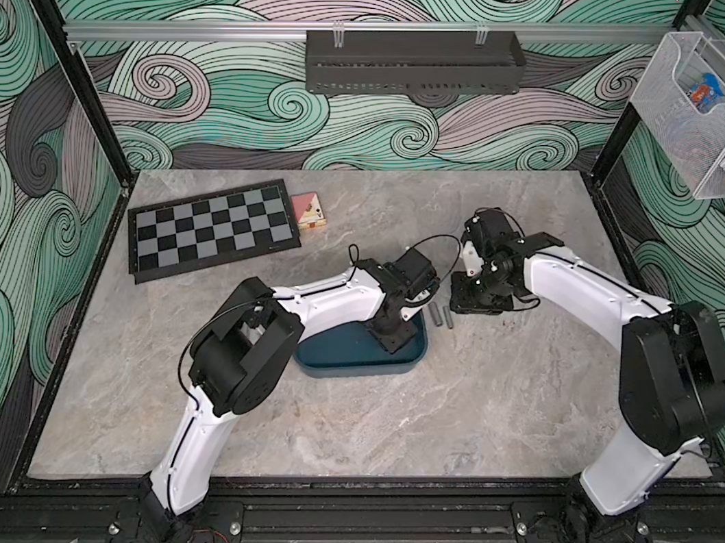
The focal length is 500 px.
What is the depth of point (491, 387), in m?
0.89
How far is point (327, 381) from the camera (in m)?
0.90
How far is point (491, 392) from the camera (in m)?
0.89
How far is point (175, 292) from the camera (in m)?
1.03
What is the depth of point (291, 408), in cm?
87.1
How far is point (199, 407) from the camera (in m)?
0.57
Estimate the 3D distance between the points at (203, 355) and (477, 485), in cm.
54.2
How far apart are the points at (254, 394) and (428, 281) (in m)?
0.36
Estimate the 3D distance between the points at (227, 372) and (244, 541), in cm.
37.0
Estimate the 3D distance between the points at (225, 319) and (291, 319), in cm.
7.6
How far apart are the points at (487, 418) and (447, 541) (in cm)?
20.4
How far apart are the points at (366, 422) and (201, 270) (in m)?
0.46
